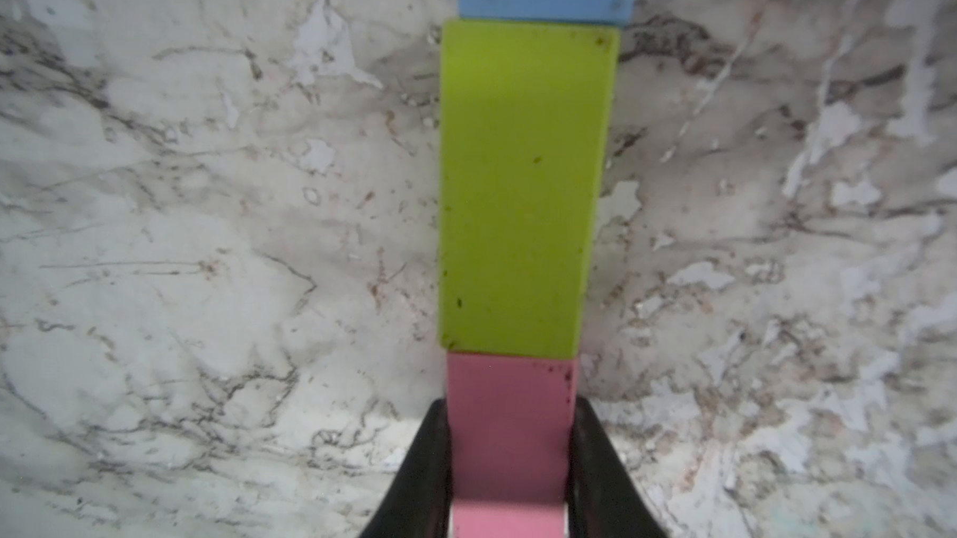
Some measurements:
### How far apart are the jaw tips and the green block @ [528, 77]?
roughly 81 millimetres

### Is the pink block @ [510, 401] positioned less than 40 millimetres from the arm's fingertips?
yes

